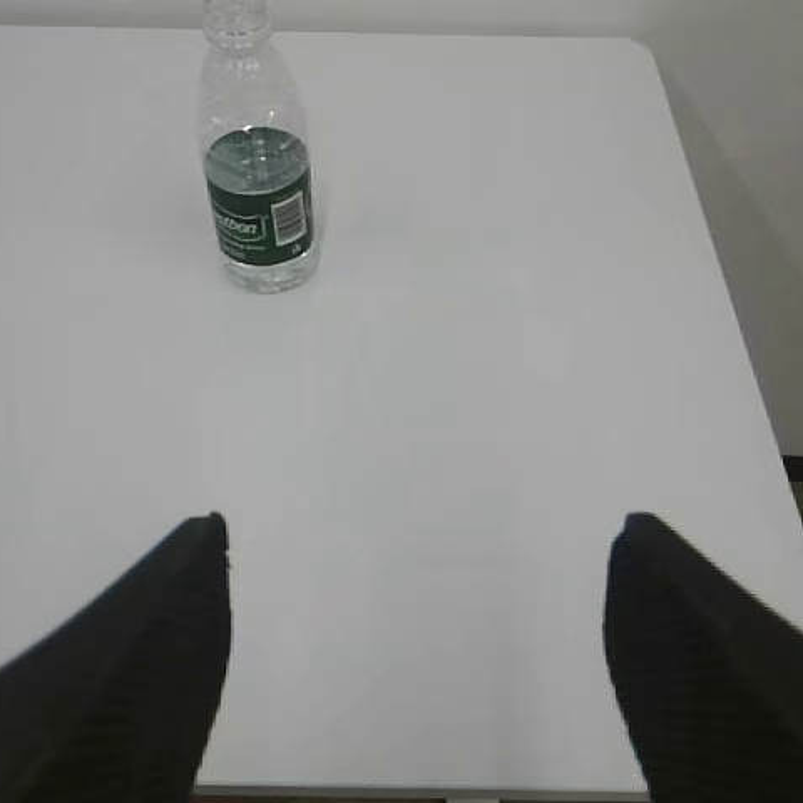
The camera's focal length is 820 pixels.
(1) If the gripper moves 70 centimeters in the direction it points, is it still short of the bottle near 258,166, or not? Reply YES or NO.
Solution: NO.
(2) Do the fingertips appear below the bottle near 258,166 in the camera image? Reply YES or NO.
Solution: YES.
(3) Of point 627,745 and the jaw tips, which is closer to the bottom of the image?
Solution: Point 627,745.
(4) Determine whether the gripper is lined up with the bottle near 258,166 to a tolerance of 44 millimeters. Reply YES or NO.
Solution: NO.
